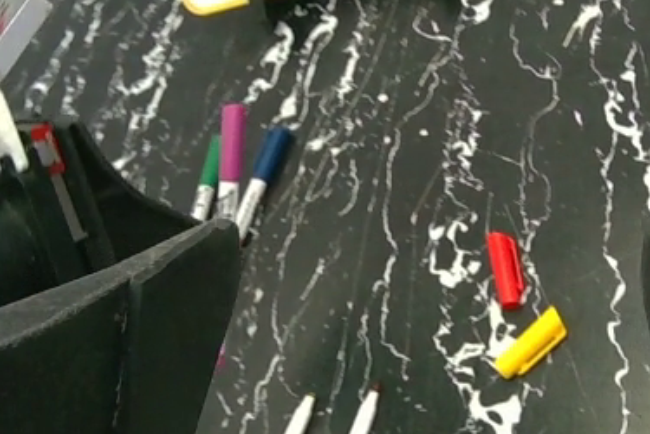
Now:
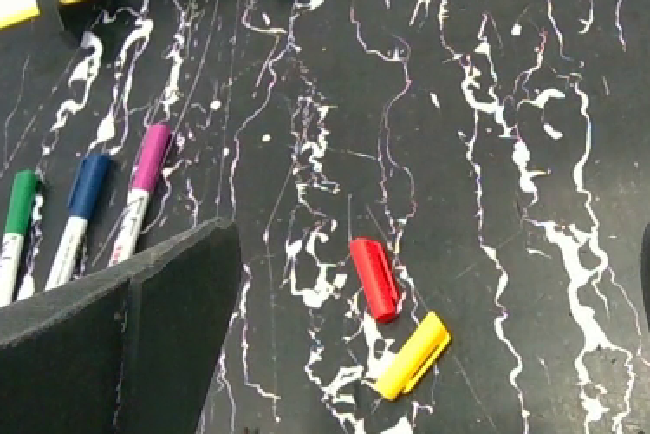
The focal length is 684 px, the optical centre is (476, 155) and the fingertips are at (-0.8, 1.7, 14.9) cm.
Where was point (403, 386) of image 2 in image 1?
[518, 368]
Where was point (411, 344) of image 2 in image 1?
[530, 333]
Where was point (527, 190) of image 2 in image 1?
out of view
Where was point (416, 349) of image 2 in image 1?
[534, 338]
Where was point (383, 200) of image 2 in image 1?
[521, 202]
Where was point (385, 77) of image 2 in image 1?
[535, 91]
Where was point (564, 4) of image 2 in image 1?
out of view
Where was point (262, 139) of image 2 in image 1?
[420, 133]
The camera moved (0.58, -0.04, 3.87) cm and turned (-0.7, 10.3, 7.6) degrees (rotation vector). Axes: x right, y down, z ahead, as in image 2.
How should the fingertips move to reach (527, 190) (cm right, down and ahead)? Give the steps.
Match in image 1: out of view, so can't triangulate
Estimated depth ≈ 33.3 cm
Right of the camera = (x - centre x) · depth / focal length = (527 - 476) · 33.3 / 684 = 2.5 cm
Down from the camera = (y - centre y) · depth / focal length = (190 - 155) · 33.3 / 684 = 1.7 cm
From the fingertips = (right, down, depth) - fingertips = (2.5, 1.7, 33.3) - (-0.8, 1.7, 14.9) = (3.3, 0.0, 18.4) cm
Would the fingertips close on that exact spot? no
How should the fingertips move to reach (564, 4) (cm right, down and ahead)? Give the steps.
Match in image 1: out of view, so can't triangulate
Estimated depth ≈ 37.5 cm
Right of the camera = (x - centre x) · depth / focal length = (564 - 476) · 37.5 / 684 = 4.8 cm
Down from the camera = (y - centre y) · depth / focal length = (4 - 155) · 37.5 / 684 = -8.3 cm
From the fingertips = (right, down, depth) - fingertips = (4.8, -8.3, 37.5) - (-0.8, 1.7, 14.9) = (5.6, -10.0, 22.6) cm
Would the fingertips close on that exact spot? no
